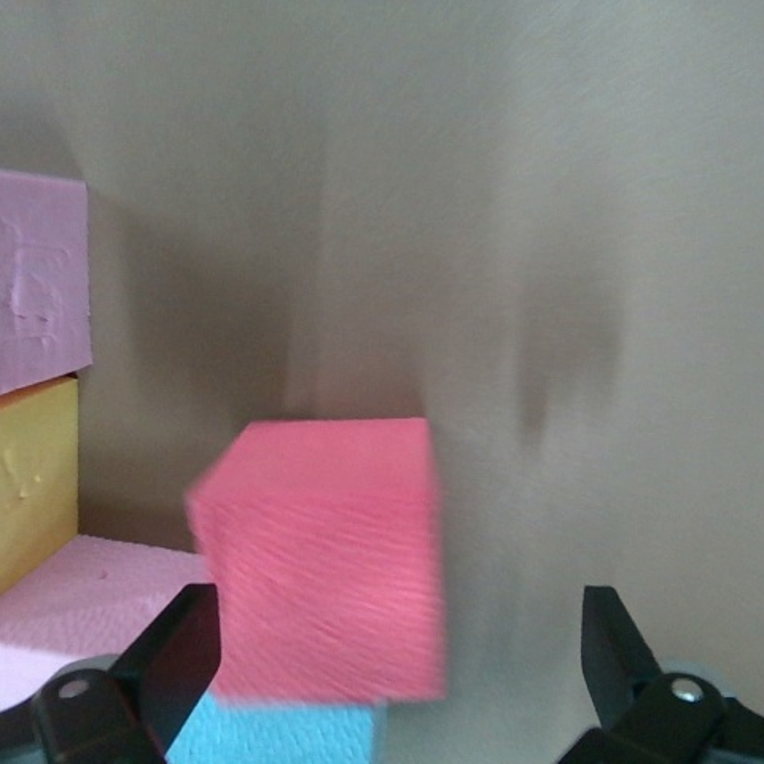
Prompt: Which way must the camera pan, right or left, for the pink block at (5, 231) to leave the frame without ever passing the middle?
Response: right

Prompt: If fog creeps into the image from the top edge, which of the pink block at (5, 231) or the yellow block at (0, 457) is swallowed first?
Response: the pink block

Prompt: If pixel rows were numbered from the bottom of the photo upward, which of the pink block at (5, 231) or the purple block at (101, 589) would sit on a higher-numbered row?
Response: the pink block

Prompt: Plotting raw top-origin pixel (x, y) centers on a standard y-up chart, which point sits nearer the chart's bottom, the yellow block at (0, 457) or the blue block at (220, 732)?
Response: the yellow block

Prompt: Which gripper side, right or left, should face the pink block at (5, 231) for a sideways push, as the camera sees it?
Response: left

